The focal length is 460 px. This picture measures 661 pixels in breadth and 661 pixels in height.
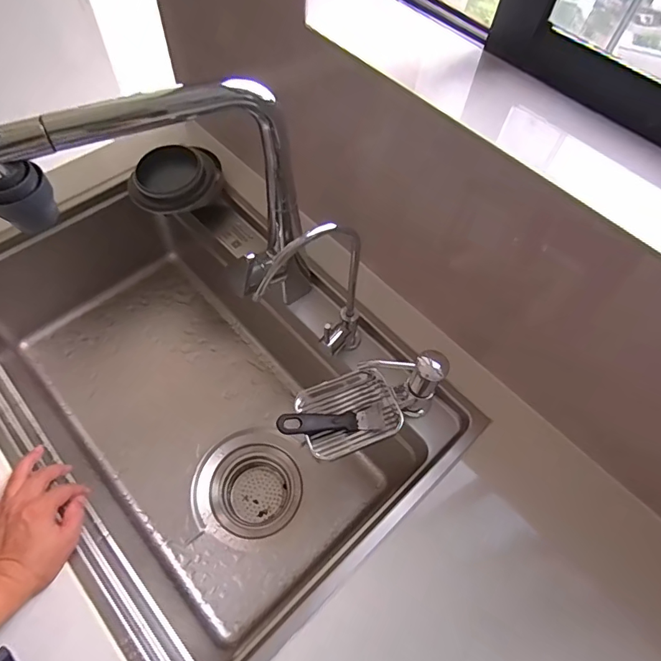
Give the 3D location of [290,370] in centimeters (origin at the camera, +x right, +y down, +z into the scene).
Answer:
(-7.1, 7.1, 82.9)

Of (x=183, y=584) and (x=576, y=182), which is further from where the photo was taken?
(x=183, y=584)

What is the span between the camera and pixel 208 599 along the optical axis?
0.649 m

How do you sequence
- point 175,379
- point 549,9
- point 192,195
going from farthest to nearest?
point 175,379 → point 192,195 → point 549,9

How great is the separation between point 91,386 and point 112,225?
1.265ft

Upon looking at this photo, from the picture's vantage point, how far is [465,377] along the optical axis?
66.6 centimetres

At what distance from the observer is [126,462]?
0.735m

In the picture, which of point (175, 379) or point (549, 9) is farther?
point (175, 379)

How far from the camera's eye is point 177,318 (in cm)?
86.8

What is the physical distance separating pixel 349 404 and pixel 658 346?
0.380m

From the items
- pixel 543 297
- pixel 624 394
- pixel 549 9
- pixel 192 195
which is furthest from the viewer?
pixel 192 195

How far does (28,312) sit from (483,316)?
86.8cm

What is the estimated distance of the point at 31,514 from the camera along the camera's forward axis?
18.39 inches

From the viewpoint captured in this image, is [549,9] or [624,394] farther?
[624,394]

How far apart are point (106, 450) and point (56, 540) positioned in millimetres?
282

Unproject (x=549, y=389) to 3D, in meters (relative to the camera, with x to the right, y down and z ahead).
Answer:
(0.303, 0.081, 0.641)

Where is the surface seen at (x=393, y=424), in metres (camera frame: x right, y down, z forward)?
(0.075, 0.111, 0.552)

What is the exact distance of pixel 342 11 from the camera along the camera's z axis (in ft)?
1.716

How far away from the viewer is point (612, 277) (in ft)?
1.972

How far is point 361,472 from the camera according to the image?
74.2 centimetres

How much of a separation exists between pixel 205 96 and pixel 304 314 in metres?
0.335

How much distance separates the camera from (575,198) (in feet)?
1.949

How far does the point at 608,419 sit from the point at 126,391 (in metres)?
0.733
